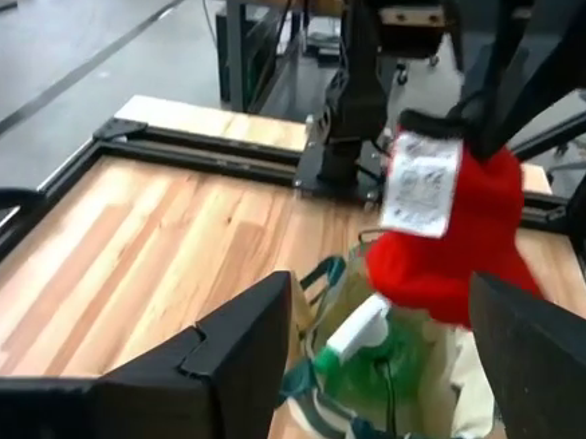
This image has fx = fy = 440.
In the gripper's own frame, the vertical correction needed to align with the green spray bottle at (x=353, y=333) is 4.8 in down.
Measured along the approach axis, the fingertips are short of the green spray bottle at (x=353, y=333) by 6.5 in.
